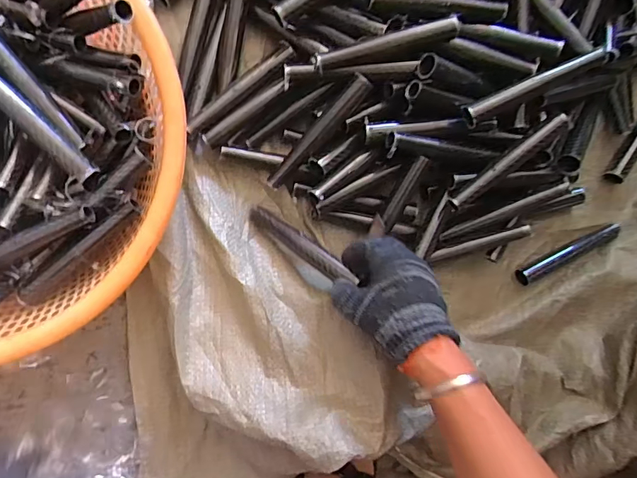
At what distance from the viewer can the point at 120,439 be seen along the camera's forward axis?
1.646 ft

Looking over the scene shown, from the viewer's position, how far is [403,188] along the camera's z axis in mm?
523

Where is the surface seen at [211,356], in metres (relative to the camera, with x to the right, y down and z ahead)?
(-0.110, 0.121, 0.464)

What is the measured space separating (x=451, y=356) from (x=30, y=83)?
1.455 feet

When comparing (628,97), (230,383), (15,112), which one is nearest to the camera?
(15,112)

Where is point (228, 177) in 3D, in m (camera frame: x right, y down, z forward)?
(-0.104, -0.071, 0.520)

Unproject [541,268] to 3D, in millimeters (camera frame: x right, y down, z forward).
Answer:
(274, 36, 591)

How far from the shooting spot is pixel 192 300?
1.570ft

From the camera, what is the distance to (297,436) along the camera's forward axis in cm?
40.8

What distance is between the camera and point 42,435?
1.582ft

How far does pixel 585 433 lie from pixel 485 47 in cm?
46.8

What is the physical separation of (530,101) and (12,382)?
64.6 centimetres

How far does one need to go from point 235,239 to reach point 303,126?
150mm

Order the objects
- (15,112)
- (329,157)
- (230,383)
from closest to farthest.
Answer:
1. (15,112)
2. (230,383)
3. (329,157)

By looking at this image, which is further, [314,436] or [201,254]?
[201,254]

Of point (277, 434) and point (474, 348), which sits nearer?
point (277, 434)

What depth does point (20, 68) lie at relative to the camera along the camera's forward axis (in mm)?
397

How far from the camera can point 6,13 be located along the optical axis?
0.393 metres

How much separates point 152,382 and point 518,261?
47.0 cm

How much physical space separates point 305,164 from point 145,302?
241 mm

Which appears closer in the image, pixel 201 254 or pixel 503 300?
pixel 201 254

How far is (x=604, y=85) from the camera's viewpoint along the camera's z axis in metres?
0.578

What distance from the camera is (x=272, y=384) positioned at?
45.4cm
